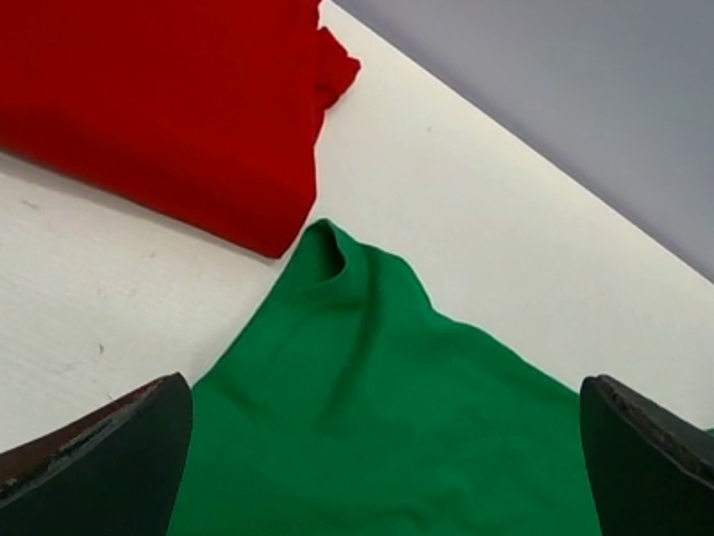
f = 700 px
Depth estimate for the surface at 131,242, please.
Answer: 34.1cm, roughly.
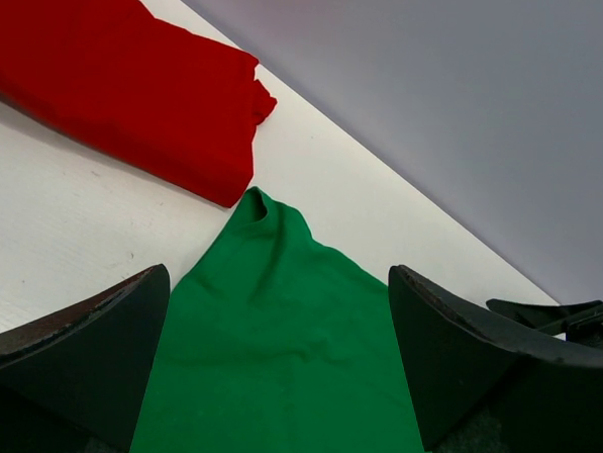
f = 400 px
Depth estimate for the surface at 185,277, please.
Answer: 32.1cm, roughly.
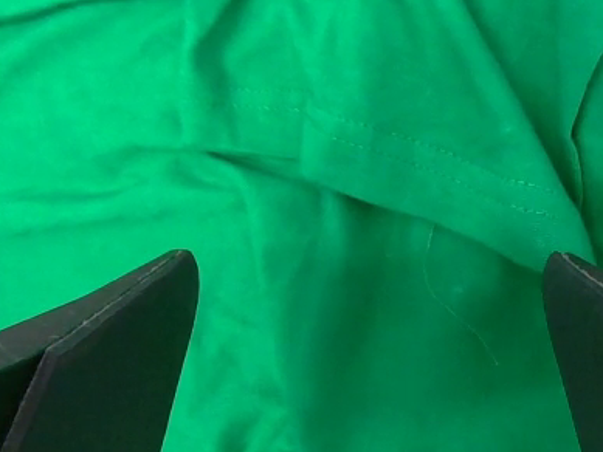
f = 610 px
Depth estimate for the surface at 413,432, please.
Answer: 20.0cm, roughly.
